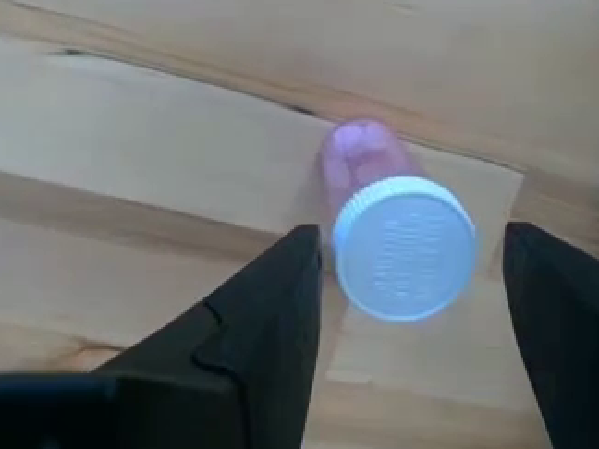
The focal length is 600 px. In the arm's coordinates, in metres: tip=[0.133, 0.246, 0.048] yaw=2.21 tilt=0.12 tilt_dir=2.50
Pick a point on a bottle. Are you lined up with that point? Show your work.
Bottle: pixel (403, 230)
Where the gripper would land: (423, 247)
Gap right in the picture ≈ -0.004 m
Gap up in the picture ≈ 0.007 m
Picture right, in the arm's axes = (cos(yaw), sin(yaw)) = (cos(2.21), sin(2.21)) = (-0.597, 0.803)
Picture up, in the arm's axes = (-sin(yaw), cos(yaw)) = (-0.803, -0.597)
Move = gap right × picture right + gap up × picture up = -0.004 × (-0.597, 0.803) + 0.007 × (-0.803, -0.597) = (-0.003, -0.007) m
Goal = tip + move = (0.133, 0.246) + (-0.003, -0.007) = (0.130, 0.239) m
Distance to move = √((-0.003)² + (-0.007)²) = 0.008 m
Lined up (within 0.02 m)? 0.008 < 0.02, so yes
